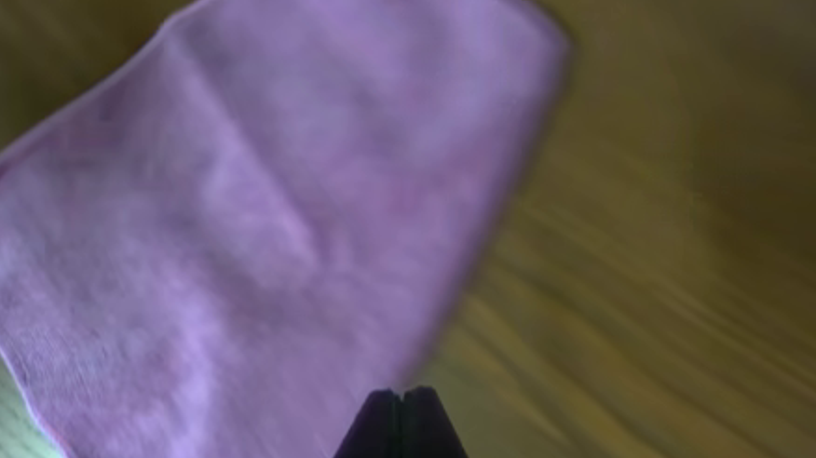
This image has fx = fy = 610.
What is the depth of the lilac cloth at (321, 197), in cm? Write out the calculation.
Physical size ~ 31.2 cm
Edge pixels: (40, 424), (544, 20)
Apparent size = sqrt((544 - 40)**2 + (424 - 20)**2) = 646 px
Distance from the camera = focal length * physical size / apparent size = 610 * 31.2 / 646 = 29.5 cm
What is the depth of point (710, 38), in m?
0.285
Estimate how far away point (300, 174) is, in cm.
29.5
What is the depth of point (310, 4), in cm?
30.0
